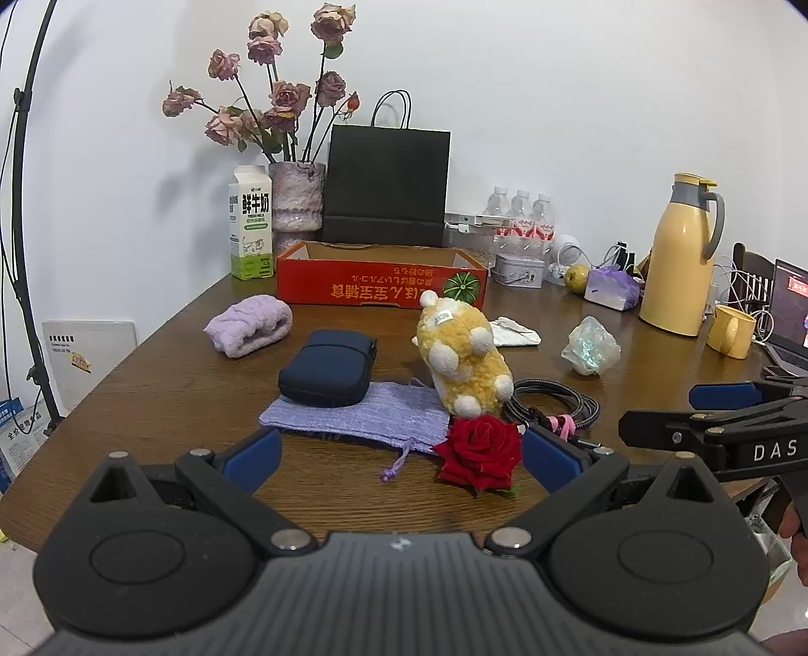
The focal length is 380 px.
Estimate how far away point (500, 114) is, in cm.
80.0
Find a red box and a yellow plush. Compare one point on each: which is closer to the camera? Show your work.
Red box: pixel (321, 274), depth ≈ 55.1 cm
Yellow plush: pixel (472, 379), depth ≈ 27.2 cm
Depths: 27.2 < 55.1
Answer: yellow plush
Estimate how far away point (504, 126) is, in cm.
81.3
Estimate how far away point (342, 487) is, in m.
0.22
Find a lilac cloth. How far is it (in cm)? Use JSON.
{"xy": [256, 322], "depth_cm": 37.6}
